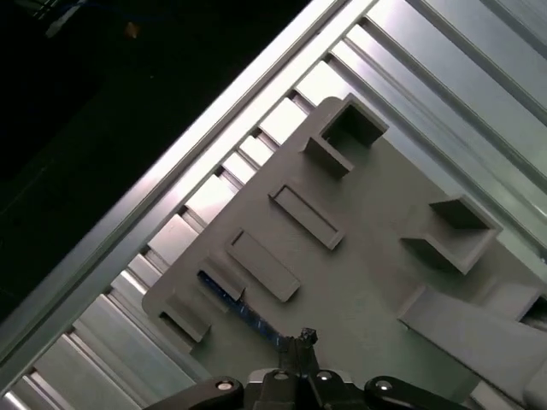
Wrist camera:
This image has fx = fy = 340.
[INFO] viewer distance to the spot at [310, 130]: 9.6 inches.
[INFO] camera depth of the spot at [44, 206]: 39.9 inches.
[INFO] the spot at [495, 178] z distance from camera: 9.9 inches.
